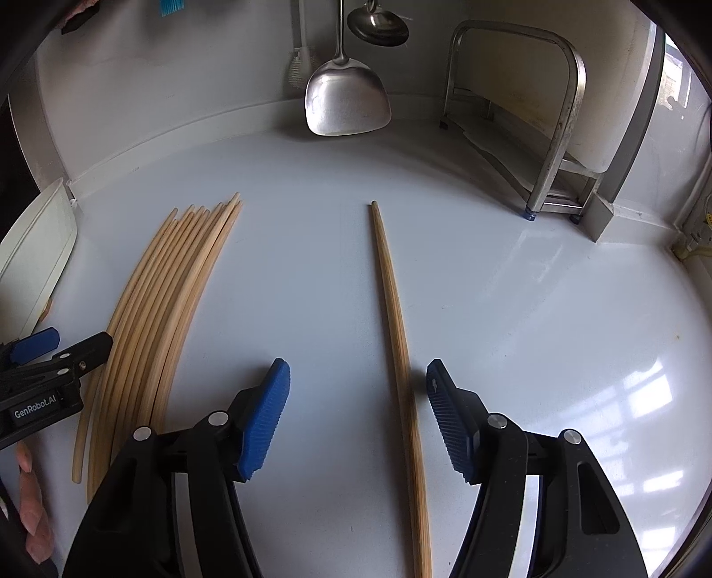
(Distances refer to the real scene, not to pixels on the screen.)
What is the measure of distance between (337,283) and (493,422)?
10.9 cm

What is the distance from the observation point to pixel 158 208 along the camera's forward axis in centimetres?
21.1

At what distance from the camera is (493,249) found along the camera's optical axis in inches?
6.80

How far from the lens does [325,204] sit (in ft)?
0.65

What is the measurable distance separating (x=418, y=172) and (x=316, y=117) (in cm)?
12.8

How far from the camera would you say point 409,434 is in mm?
107

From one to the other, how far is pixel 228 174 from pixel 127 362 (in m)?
0.21

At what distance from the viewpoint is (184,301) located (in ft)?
0.45

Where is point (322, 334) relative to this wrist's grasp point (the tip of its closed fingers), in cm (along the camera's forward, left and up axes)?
(0.7, 1.9, 2.1)

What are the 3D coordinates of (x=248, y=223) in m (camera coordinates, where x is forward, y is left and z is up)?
(0.187, 0.081, 0.059)

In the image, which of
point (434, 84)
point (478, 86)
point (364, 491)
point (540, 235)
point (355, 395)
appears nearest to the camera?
point (364, 491)

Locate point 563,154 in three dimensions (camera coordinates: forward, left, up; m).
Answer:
(0.138, -0.153, 0.111)

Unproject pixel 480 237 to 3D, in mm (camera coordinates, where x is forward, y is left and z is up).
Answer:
(180, -88, 47)

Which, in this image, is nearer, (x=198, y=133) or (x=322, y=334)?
(x=322, y=334)

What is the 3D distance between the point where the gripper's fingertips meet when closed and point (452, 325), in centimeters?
5.6

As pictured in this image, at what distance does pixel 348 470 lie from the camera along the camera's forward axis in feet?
0.33

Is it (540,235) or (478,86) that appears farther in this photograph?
(478,86)

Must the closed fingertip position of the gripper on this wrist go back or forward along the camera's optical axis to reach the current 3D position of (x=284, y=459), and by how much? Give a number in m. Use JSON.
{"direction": "back", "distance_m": 0.028}

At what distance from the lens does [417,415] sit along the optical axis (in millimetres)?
113

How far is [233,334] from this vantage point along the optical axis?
135 mm

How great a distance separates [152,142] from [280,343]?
1.308 feet

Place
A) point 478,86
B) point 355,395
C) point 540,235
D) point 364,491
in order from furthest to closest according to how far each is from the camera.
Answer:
1. point 478,86
2. point 540,235
3. point 355,395
4. point 364,491

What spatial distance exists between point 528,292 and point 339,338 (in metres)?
0.12

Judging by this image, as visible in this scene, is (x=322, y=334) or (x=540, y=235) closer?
(x=322, y=334)

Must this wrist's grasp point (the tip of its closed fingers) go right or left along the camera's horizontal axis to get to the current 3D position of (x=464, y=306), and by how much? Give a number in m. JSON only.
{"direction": "right", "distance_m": 0.059}

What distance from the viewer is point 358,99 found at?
0.23 metres

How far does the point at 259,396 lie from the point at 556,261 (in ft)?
0.70
